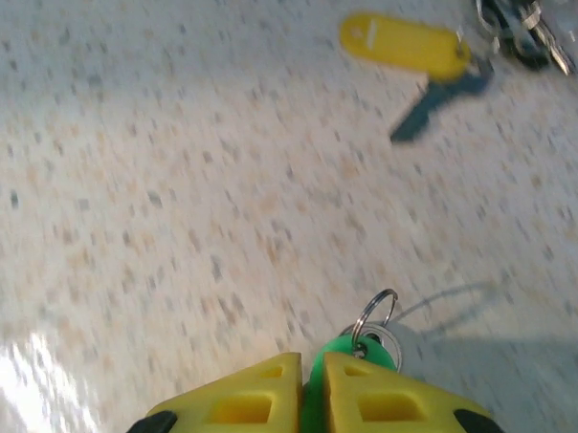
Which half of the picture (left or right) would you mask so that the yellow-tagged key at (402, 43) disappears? right
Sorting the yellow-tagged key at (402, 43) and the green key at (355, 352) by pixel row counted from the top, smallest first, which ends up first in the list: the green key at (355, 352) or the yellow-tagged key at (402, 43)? the yellow-tagged key
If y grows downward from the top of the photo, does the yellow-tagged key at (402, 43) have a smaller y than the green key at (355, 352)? yes
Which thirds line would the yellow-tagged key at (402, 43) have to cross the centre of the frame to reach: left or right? left
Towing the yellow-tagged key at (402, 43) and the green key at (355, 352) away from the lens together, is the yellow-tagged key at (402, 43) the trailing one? no
